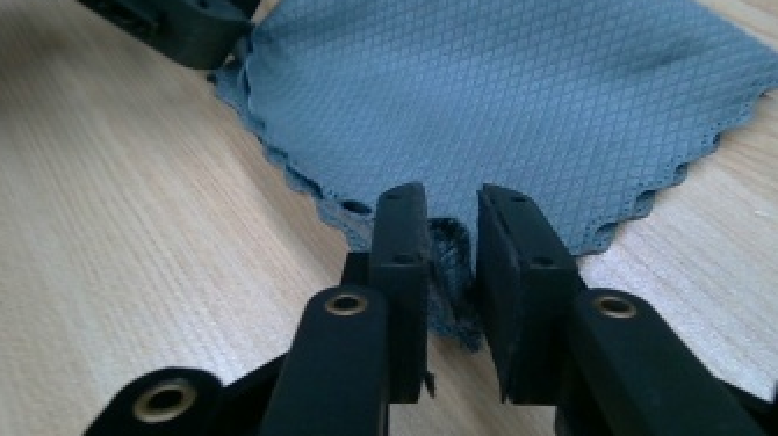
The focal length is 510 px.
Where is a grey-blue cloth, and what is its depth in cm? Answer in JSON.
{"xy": [470, 59], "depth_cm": 14.4}
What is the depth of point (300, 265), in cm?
13.0
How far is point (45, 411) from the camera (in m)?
0.120
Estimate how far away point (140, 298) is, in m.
0.132
